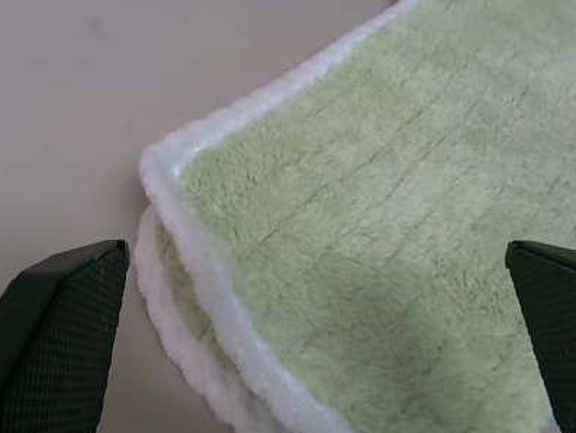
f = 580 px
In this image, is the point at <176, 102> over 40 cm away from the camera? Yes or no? No.
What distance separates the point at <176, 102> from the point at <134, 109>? Approx. 1.2 cm.
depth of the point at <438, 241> Approx. 14.3 cm.
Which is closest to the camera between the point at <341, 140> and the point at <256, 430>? The point at <256, 430>.
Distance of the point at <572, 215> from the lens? Approx. 16.0 cm.
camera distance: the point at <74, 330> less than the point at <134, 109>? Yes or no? Yes.
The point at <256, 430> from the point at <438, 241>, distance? Approx. 6.5 cm.
